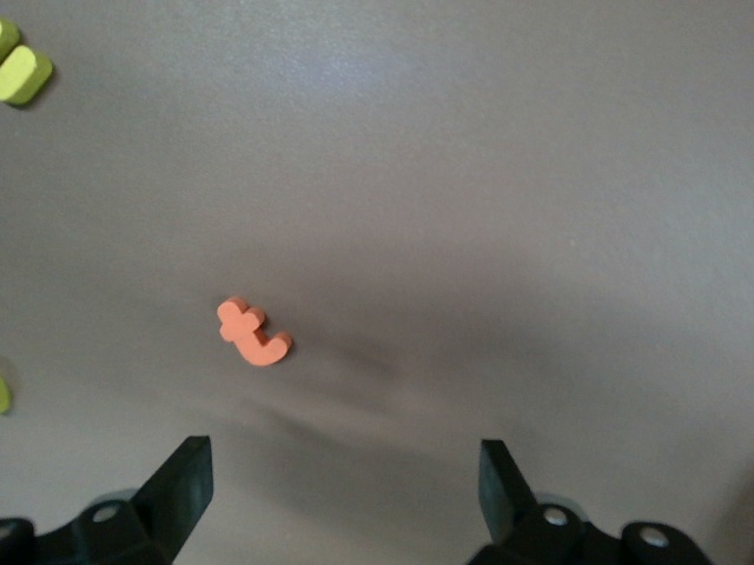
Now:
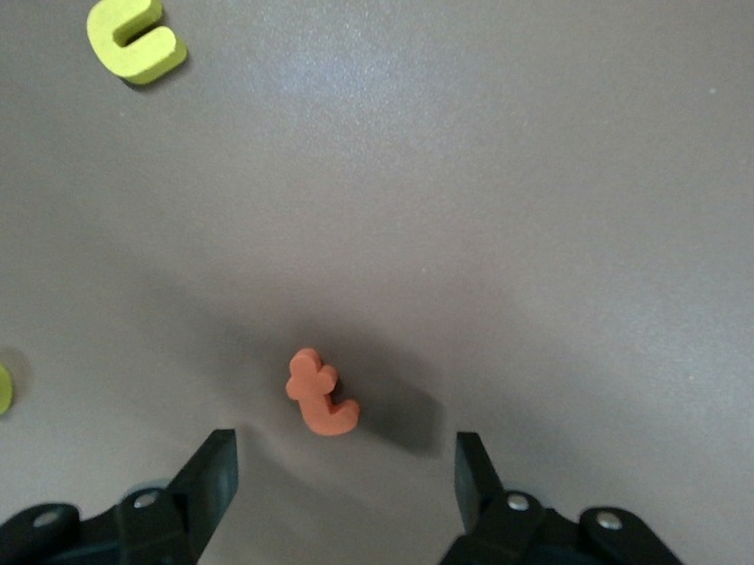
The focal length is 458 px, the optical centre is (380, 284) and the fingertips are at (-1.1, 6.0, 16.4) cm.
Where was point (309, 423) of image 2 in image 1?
[247, 358]
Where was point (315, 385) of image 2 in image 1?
[243, 325]
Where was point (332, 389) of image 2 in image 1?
[259, 325]
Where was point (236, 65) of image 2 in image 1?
[103, 63]
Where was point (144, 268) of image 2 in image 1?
[78, 263]
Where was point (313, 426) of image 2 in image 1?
[252, 360]
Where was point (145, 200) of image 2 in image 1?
[61, 204]
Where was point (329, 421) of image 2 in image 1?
[263, 353]
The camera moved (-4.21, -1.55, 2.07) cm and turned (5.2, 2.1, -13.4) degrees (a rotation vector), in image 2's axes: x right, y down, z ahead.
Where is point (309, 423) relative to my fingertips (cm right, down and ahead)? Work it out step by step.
Match in image 1: (247, 358)
Lens distortion: small
Corrected for the turn = (247, 358) rotated by (-5.2, -2.1, 13.4) degrees = (208, 366)
Disparity in x = 208 - 309 = -101 px
Pixels from centre = 208 - 380 = -172 px
Depth = (focal length · move right - pixels from centre · move ahead) / disparity = (458 · (-4.21) - (-172) · 2.07) / (-101) = (-1928.18 - (-356.04)) / (-101) = -1572.14 / (-101) = 15.6 cm
Right of the camera = (x - centre x) · depth / focal length = (309 - 380) · 15.6 / 458 = -2.4 cm
Down from the camera = (y - centre y) · depth / focal length = (423 - 284) · 15.6 / 458 = 4.7 cm
Offset = (right, down, depth) - fingertips = (-2.4, 4.7, 15.6) - (-1.1, 6.0, 16.4) = (-1.3, -1.3, -0.8) cm
Is that point where the fingertips would close? maybe
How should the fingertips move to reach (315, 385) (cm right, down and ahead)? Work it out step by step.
Match in image 1: (243, 325)
Lens distortion: small
Corrected for the turn = (243, 325) rotated by (-5.2, -2.1, 13.4) degrees = (212, 332)
Disparity in x = 212 - 315 = -103 px
Pixels from centre = 212 - 380 = -168 px
Depth = (focal length · move right - pixels from centre · move ahead) / disparity = (458 · (-4.21) - (-168) · 2.07) / (-103) = (-1928.18 - (-347.76)) / (-103) = -1580.42 / (-103) = 15.3 cm
Right of the camera = (x - centre x) · depth / focal length = (315 - 380) · 15.3 / 458 = -2.2 cm
Down from the camera = (y - centre y) · depth / focal length = (385 - 284) · 15.3 / 458 = 3.4 cm
Offset = (right, down, depth) - fingertips = (-2.2, 3.4, 15.3) - (-1.1, 6.0, 16.4) = (-1.1, -2.6, -1.1) cm
Is that point where the fingertips would close? no
